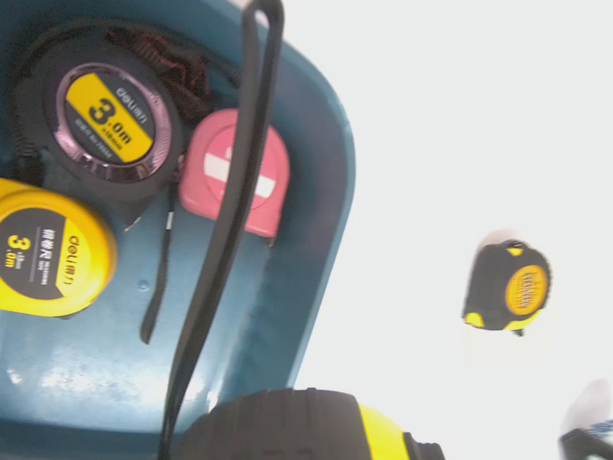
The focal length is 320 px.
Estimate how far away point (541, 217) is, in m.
0.34
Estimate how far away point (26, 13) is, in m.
0.13
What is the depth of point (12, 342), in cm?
18.1
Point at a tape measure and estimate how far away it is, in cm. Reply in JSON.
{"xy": [509, 279], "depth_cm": 28.4}
